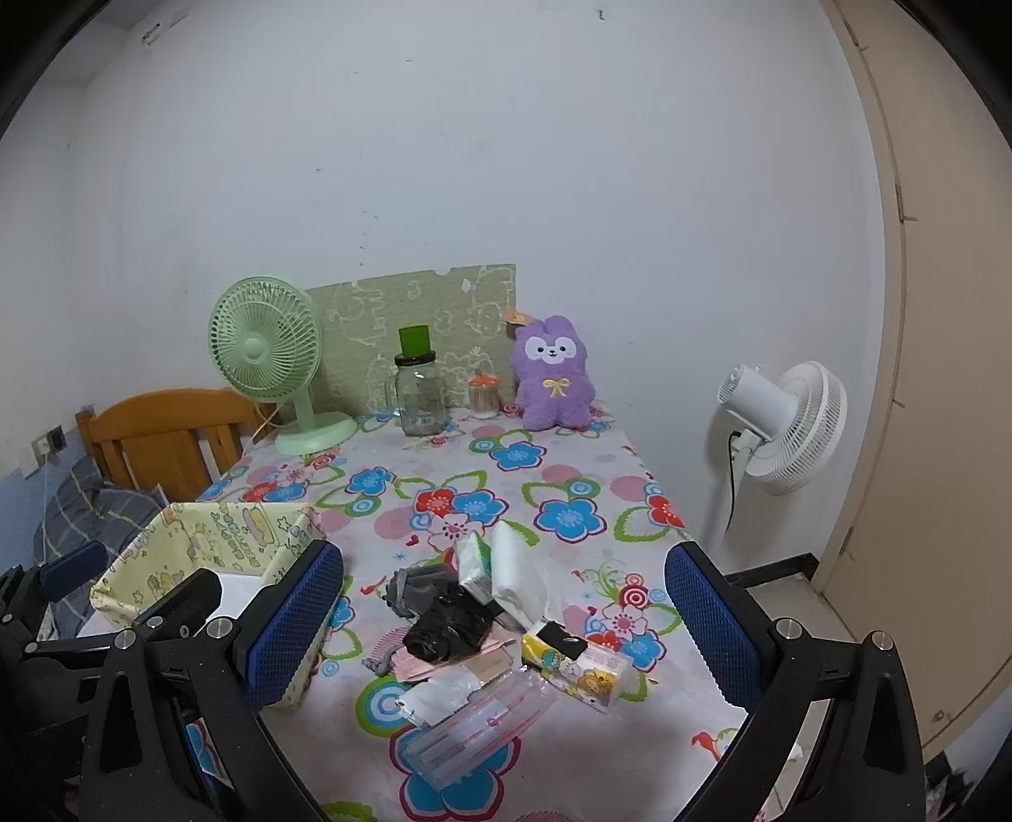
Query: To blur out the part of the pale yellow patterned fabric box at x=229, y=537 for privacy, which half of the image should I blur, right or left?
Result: left
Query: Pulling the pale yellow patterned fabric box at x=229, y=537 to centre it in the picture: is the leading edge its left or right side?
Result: right
